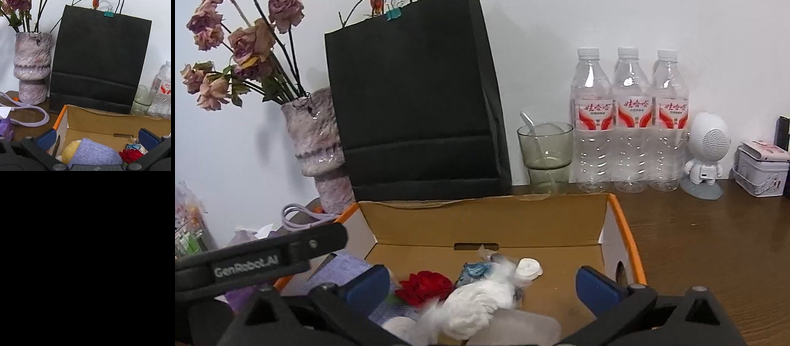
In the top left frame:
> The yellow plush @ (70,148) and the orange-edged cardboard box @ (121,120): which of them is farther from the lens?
orange-edged cardboard box
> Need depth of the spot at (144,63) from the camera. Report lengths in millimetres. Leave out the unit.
451
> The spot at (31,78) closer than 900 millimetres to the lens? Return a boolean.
true
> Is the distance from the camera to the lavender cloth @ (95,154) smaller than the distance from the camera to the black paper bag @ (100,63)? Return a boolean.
true
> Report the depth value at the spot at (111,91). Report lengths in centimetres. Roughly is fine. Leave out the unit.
37
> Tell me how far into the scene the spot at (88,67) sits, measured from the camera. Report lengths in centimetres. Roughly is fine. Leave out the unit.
36
